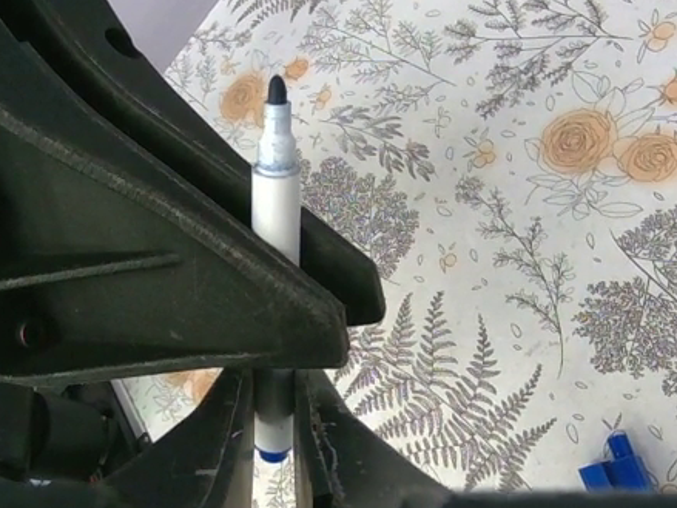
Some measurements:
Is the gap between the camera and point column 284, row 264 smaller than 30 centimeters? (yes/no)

Yes.

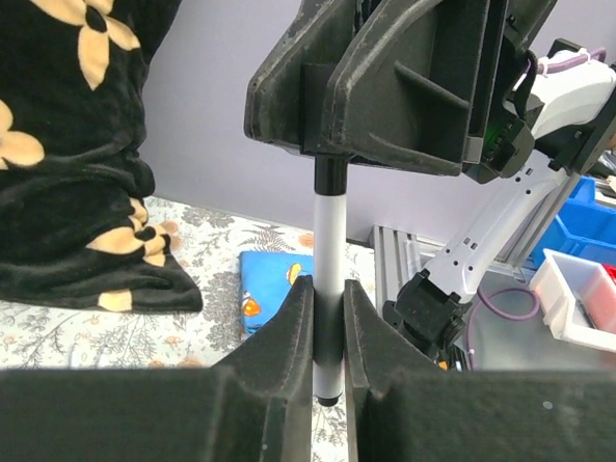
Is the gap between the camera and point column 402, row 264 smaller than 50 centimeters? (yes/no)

No.

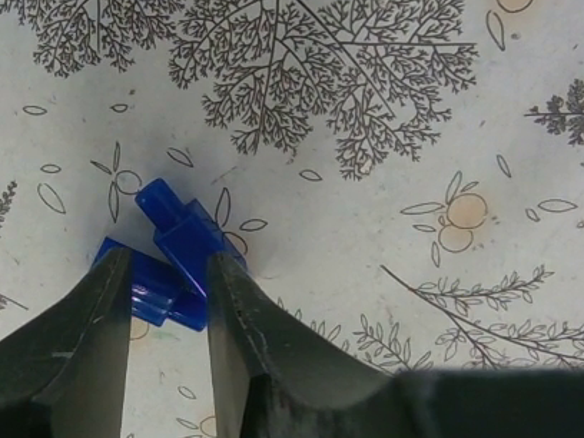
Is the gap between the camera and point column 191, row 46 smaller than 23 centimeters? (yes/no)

Yes.

